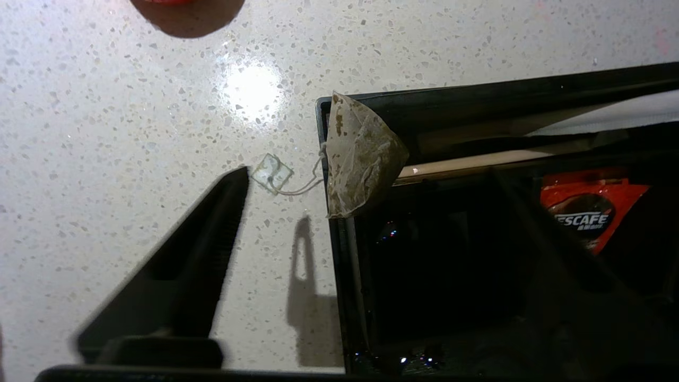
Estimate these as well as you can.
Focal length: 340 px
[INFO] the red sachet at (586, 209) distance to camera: 18.4 cm.
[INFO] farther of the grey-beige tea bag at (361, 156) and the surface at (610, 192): The surface at (610, 192).
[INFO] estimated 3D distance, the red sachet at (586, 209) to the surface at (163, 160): 25.3 cm.
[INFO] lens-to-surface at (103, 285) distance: 22.0 cm.
